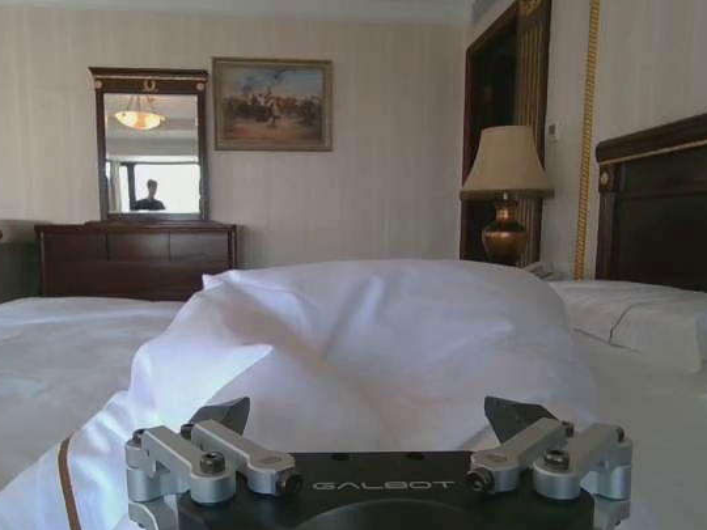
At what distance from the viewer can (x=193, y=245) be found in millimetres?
3103

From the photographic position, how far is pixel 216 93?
351.8 centimetres

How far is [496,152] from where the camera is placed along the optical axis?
2.411 m

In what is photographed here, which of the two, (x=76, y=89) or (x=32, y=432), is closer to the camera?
(x=32, y=432)

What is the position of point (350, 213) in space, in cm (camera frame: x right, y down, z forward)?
(-2.4, -36.0, 370.4)

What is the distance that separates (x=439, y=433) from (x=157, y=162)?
3.462 meters

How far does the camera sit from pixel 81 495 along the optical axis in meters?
0.283

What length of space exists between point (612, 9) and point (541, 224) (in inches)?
37.97

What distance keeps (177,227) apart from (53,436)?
262.1 centimetres

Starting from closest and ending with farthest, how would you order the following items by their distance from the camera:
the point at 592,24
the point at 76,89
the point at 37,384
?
the point at 37,384 → the point at 592,24 → the point at 76,89

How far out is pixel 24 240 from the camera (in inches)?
114.36

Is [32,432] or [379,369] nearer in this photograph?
[379,369]

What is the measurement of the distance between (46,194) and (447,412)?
3727mm

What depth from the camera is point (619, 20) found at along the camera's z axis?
2036mm

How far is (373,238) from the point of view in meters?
3.739

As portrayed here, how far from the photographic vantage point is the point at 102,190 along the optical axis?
3.408m

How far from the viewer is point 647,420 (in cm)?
77.8

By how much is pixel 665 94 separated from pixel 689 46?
15.3cm

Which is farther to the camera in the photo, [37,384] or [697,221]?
[697,221]

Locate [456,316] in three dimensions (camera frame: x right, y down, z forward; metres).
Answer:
(0.109, 0.055, 0.548)

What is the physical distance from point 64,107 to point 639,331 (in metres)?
3.582

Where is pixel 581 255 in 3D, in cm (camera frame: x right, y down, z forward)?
(98.4, -3.8, 224.7)

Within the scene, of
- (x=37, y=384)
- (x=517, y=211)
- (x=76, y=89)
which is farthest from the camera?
(x=76, y=89)
